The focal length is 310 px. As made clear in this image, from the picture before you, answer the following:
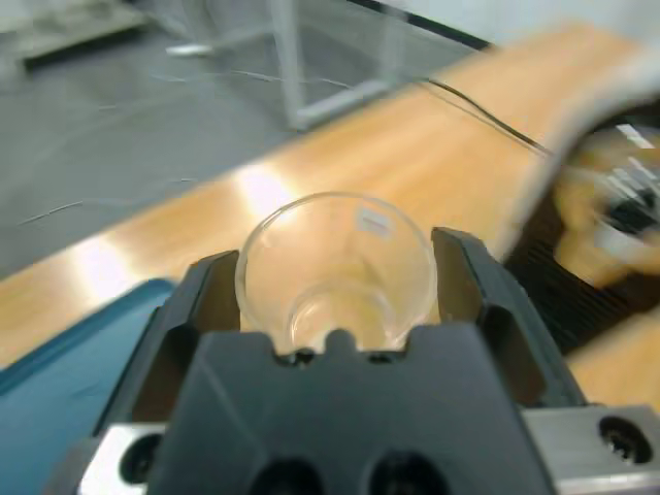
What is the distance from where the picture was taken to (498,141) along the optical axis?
442mm

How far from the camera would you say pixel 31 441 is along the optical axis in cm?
23.7

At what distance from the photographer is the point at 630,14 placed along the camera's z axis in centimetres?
144.8

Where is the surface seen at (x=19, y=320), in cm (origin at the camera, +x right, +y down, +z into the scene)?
(-31.9, 5.3, 29.8)

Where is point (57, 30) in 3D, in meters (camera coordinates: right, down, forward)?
(-2.304, -1.953, 2.382)

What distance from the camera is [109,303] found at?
0.294m

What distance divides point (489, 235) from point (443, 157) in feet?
0.468

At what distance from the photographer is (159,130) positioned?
6.008ft

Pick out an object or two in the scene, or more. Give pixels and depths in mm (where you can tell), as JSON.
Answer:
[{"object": "glass", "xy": [335, 263]}, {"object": "blue tray", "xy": [52, 361], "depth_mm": 273}]

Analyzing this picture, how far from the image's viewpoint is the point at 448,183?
1.305 ft

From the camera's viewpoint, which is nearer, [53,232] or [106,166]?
[53,232]

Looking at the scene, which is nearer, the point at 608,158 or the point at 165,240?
the point at 608,158

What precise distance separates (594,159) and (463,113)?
39.4 centimetres

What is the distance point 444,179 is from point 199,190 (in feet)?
1.053

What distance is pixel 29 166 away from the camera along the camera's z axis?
5.476 feet

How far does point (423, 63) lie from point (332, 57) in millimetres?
673

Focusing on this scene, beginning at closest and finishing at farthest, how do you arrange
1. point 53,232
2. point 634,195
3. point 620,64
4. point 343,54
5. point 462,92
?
point 634,195 < point 462,92 < point 620,64 < point 53,232 < point 343,54

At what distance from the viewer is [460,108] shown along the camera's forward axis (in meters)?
0.491
